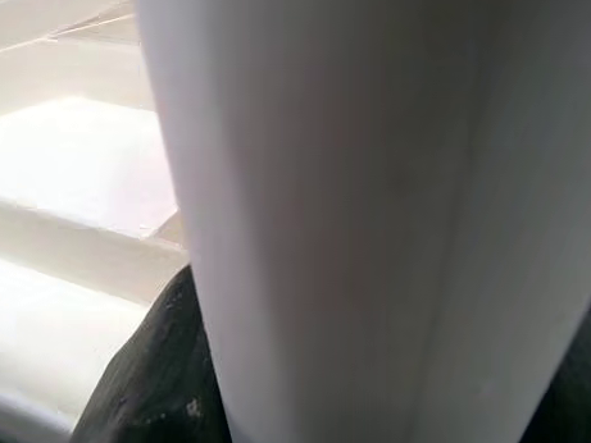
Operator: Calculate the distance from point (439,273) to point (123,370). (Unit: inches) Digits only.
Robot: 1.5
Operator: Can you tell how far point (439,273) is from the camera? (Unit: inches) Digits only.
Robot: 2.1
Operator: What's the 3D distance point (149,329) to point (523,145)? (Unit: inches) Digits only.
Robot: 1.9
Operator: dist point (531,161) to point (208,65)? (Unit: inches) Digits only.
Robot: 1.3
